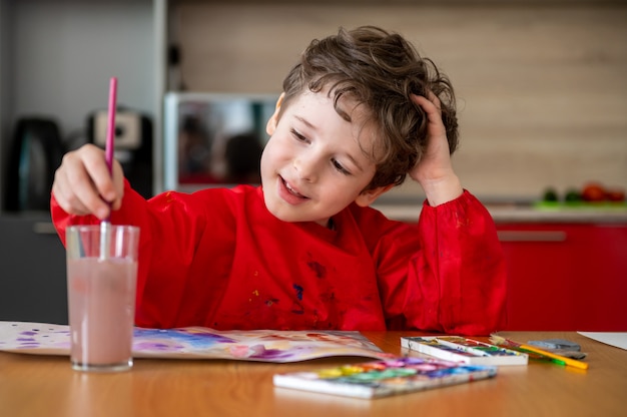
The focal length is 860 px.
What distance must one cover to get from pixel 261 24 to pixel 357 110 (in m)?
2.47

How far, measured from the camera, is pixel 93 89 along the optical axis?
3.60 metres

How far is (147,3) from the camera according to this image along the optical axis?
11.8ft

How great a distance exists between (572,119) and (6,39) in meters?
2.37

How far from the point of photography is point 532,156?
144 inches

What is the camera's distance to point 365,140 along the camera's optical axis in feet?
3.99

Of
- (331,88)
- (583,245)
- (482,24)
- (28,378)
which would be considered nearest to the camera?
(28,378)

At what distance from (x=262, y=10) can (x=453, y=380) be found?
303cm

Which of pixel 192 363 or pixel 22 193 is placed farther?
pixel 22 193

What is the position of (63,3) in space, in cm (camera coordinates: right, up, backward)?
(-103, 84, -355)

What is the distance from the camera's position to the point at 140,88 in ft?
11.8

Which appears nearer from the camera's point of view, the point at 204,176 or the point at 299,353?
the point at 299,353

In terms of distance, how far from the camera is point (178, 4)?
356cm

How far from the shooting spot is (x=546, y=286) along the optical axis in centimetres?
303

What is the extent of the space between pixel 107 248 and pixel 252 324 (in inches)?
21.6

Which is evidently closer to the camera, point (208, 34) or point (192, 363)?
point (192, 363)

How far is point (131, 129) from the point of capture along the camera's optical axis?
132 inches

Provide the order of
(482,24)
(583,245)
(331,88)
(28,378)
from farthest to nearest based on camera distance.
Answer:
(482,24), (583,245), (331,88), (28,378)

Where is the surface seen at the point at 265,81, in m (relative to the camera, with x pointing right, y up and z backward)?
(-0.20, 0.53, -3.61)

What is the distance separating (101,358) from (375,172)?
65 cm

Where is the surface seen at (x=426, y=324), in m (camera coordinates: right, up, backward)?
(0.17, -0.17, -1.28)

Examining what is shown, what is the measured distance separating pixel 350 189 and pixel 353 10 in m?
2.48

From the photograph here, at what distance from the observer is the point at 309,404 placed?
637 mm
